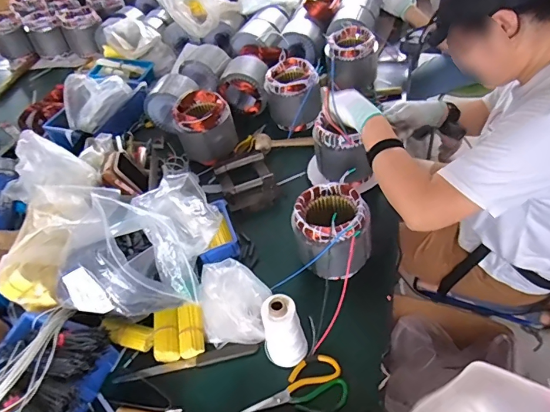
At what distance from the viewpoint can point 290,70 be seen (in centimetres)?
125.8

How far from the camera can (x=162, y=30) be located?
172.3cm

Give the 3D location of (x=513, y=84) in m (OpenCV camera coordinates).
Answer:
(0.504, -0.258, 0.874)

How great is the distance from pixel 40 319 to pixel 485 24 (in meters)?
1.036

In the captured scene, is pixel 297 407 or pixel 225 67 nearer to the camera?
pixel 297 407

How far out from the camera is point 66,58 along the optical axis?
1919mm

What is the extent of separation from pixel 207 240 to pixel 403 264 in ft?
2.074

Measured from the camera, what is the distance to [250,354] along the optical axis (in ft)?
2.713

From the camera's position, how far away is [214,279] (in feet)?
2.778

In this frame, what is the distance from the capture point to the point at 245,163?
1.176 metres

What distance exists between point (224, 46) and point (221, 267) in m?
0.981

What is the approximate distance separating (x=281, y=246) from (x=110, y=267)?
41.4cm

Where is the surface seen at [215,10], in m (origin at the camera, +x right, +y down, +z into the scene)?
(-0.214, -0.705, 1.528)

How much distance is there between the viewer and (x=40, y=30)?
1.849m

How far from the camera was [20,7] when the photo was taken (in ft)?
6.472

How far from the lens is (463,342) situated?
1215 mm

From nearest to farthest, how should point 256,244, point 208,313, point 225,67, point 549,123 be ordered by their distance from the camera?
1. point 549,123
2. point 208,313
3. point 256,244
4. point 225,67

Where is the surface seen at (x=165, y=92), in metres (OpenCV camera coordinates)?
(-0.332, -0.345, 1.295)

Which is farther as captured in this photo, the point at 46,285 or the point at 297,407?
the point at 46,285

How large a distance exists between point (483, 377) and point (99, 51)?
200.9 centimetres

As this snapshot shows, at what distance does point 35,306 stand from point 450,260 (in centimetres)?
97.4

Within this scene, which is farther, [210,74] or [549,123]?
[210,74]

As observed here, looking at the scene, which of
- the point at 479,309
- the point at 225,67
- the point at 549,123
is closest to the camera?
the point at 549,123
